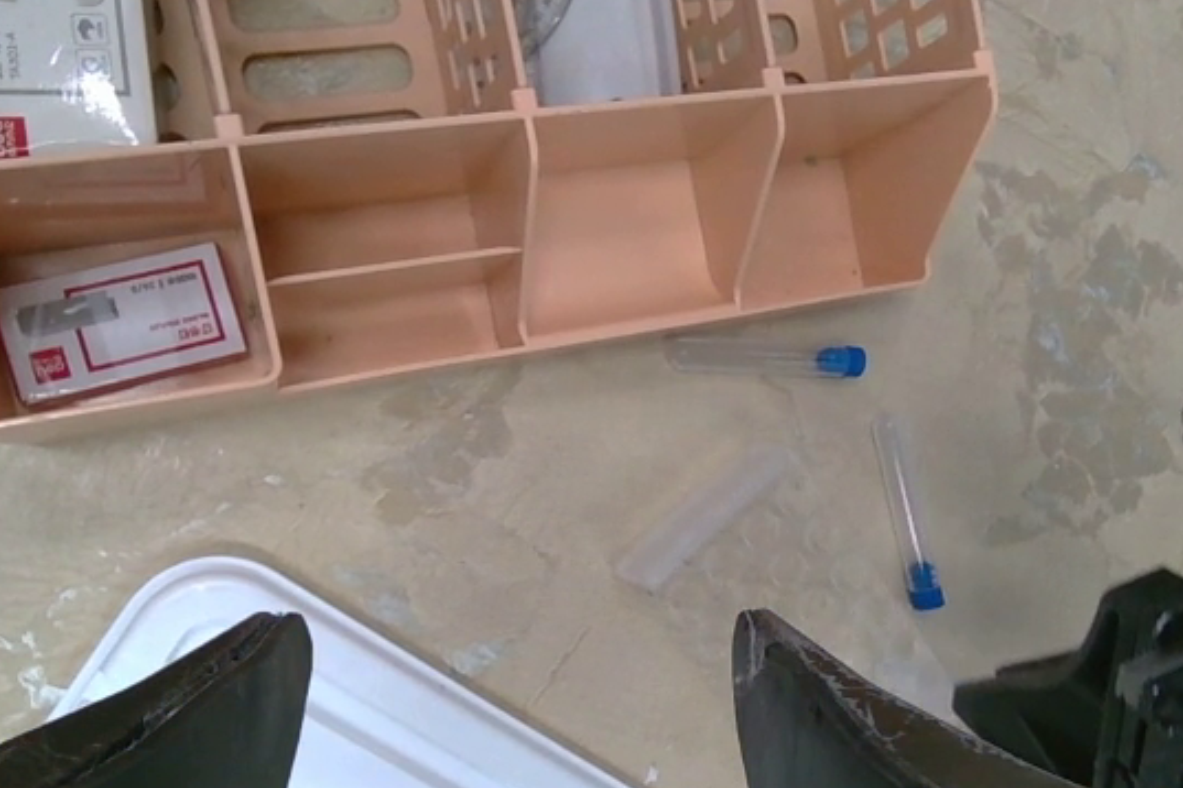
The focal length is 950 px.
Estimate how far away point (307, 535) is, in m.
0.331
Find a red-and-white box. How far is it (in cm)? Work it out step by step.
Location: (122, 322)
Edge pixels: (6, 349), (231, 298)
Size in pixels = √((231 - 6)² + (349 - 298)²) = 231 px
True size ≈ 6.8 cm
Distance from the camera = focal length · true size / size in pixels = 950 · 6.8 / 231 = 28.0 cm
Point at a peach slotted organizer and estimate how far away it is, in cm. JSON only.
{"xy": [446, 223], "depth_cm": 33.5}
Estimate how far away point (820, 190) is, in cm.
38.9
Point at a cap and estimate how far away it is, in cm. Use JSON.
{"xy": [926, 586], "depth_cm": 39.7}
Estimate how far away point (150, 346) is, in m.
0.300
